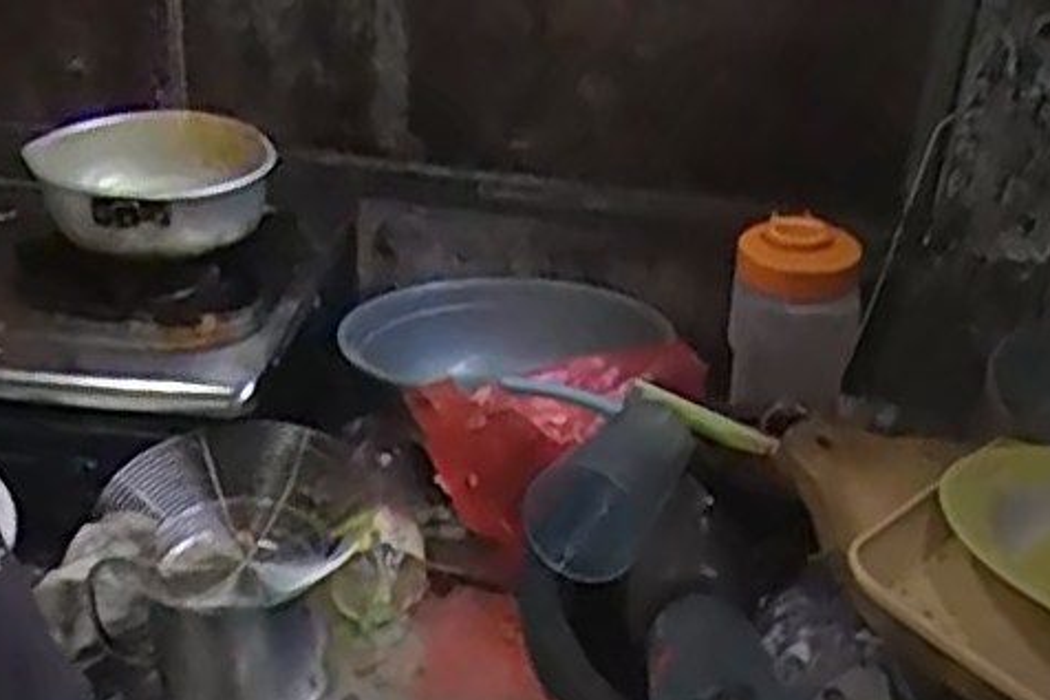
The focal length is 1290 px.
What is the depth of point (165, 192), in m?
1.111
